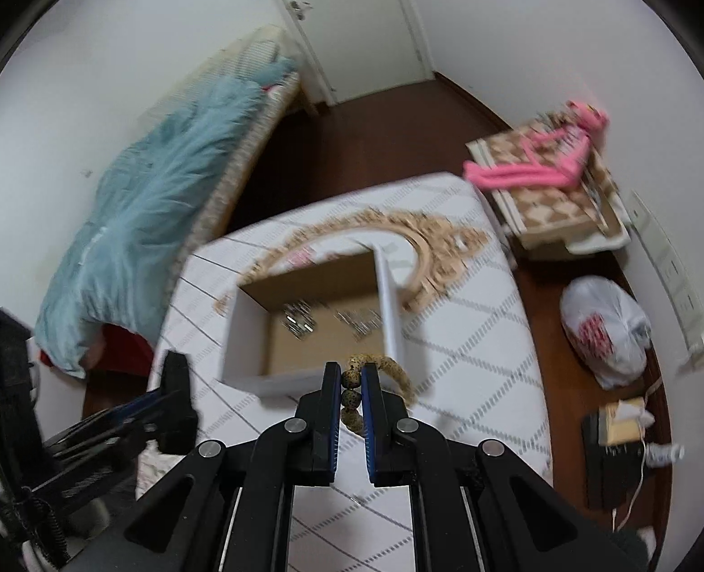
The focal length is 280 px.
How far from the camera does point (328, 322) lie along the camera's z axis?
32.2 centimetres

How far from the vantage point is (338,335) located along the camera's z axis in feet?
1.011

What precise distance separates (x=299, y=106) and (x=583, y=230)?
7.375ft

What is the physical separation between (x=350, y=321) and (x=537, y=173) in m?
0.695

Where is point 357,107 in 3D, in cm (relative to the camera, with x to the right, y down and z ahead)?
(4.6, -138.4, 183.8)

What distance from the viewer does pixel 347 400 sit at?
0.113 metres

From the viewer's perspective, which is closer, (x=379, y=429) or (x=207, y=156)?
(x=379, y=429)

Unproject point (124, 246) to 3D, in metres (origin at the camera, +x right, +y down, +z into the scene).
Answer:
(-0.456, -0.086, 0.421)

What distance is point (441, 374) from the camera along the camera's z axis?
0.816 feet

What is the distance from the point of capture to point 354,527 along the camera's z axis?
0.188m

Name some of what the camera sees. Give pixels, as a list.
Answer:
- bead bracelet [388, 371]

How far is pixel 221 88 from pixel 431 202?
1549mm

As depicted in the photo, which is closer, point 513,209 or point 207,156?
point 513,209

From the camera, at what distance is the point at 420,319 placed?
28.7 cm

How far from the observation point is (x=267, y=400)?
0.965ft

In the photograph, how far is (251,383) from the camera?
0.246 meters

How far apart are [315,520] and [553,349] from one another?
0.679 m

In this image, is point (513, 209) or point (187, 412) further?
point (513, 209)
